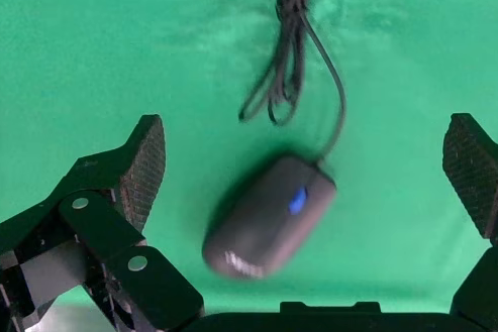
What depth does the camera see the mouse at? 268 millimetres
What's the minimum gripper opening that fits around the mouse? 51 millimetres
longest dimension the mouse 93 millimetres
